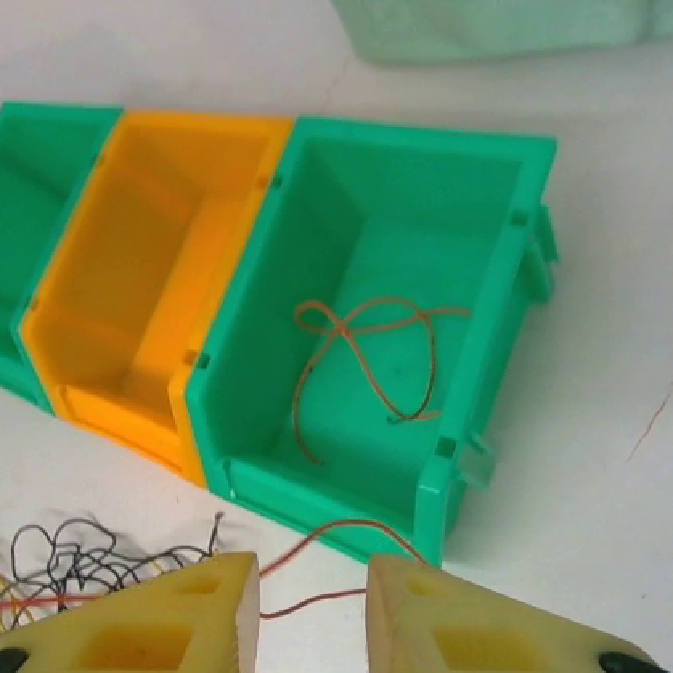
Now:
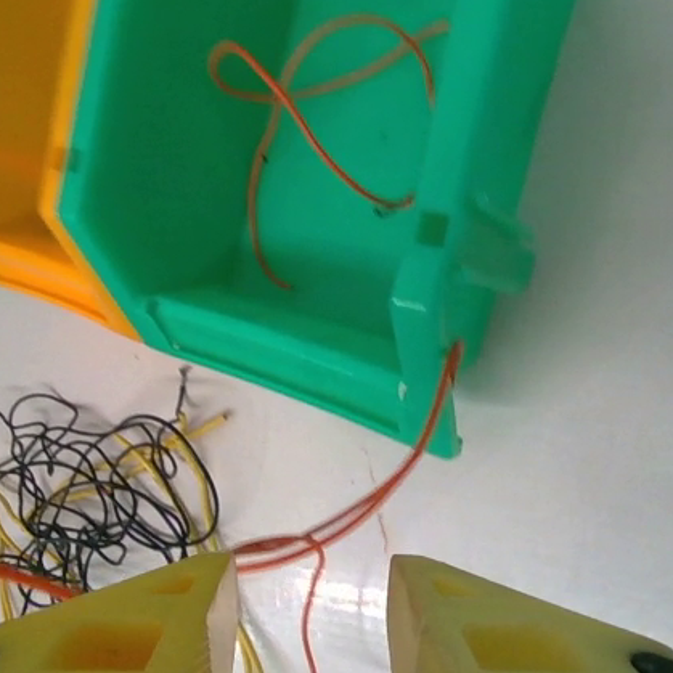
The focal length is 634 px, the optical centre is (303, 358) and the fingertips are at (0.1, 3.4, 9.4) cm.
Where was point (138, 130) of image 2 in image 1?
[245, 347]
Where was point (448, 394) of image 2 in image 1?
[442, 549]
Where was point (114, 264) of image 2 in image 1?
[212, 432]
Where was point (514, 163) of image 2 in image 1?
[486, 405]
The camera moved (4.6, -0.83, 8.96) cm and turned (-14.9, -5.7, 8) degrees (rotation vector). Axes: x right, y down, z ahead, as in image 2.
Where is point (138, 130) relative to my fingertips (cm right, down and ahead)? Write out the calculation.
Match in image 1: (245, 347)
Lens distortion: small
Without the rotation = (245, 347) rotated by (14.9, 5.7, -8) degrees = (295, 182)
Parallax in x = 295 − 138 = 157 px
Pixels from centre = 295 − 303 = -8 px
Depth = (focal length × move right − pixels from centre × move ahead) ÷ parallax = (634 × 4.6 − (-8) × 8.96) ÷ 157 = (2916.4 − (-71.68)) ÷ 157 = 2988.08 ÷ 157 = 19.0 cm
Right of the camera = (x − centre x) × depth ÷ focal length = (138 − 303) × 19.0 ÷ 634 = -4.9 cm
Down from the camera = (y − centre y) × depth ÷ focal length = (130 − 358) × 19.0 ÷ 634 = -6.8 cm
From the fingertips = (right, down, depth) − fingertips = (-4.9, -6.8, 19.0) − (0.1, 3.4, 9.4) = (-5.0, -10.2, 9.6) cm
Between the fingers? no
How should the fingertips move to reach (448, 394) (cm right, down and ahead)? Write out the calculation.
Match in image 1: (442, 549)
Lens distortion: small
Without the rotation = (442, 549) rotated by (14.9, 5.7, -8) degrees = (517, 357)
Parallax in x = 517 − 448 = 69 px
Pixels from centre = 517 − 303 = 214 px
Depth = (focal length × move right − pixels from centre × move ahead) ÷ parallax = (634 × 4.6 − 214 × 8.96) ÷ 69 = (2916.4 − 1917.44) ÷ 69 = 998.96 ÷ 69 = 14.5 cm
Right of the camera = (x − centre x) × depth ÷ focal length = (448 − 303) × 14.5 ÷ 634 = 3.3 cm
Down from the camera = (y − centre y) × depth ÷ focal length = (394 − 358) × 14.5 ÷ 634 = 0.8 cm
From the fingertips = (right, down, depth) − fingertips = (3.3, 0.8, 14.5) − (0.1, 3.4, 9.4) = (3.2, -2.6, 5.1) cm
Between the fingers? no
